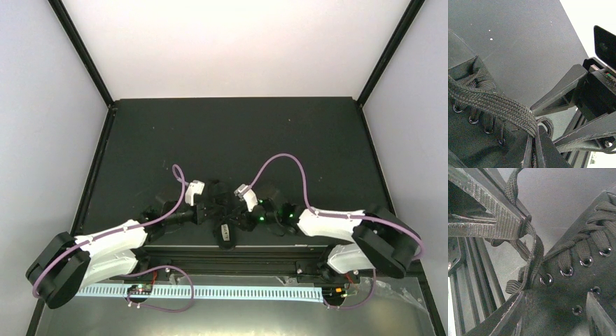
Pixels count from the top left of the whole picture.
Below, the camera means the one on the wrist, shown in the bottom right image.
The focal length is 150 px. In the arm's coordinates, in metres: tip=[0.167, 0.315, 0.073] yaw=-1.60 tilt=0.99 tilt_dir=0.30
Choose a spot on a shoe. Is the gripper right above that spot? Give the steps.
Shoe: pixel (603, 270)
Spot straight below the gripper: (568, 303)
Error right in the image ≈ 0.027 m
Error up in the image ≈ 0.023 m
Image right, in the arm's axes = (cos(yaw), sin(yaw)) = (cos(-1.60), sin(-1.60)) = (-0.029, -1.000)
Image up, in the arm's axes = (-sin(yaw), cos(yaw)) = (1.000, -0.029)
Move = error right · image right + error up · image up = 0.027 · (-0.029, -1.000) + 0.023 · (1.000, -0.029) = (0.022, -0.028) m
Target = tip + move = (0.167, 0.315) + (0.022, -0.028) = (0.189, 0.287) m
Distance to move = √(0.022² + (-0.028)²) = 0.036 m
Lined up (within 0.02 m)? 0.036 ≥ 0.02, so no
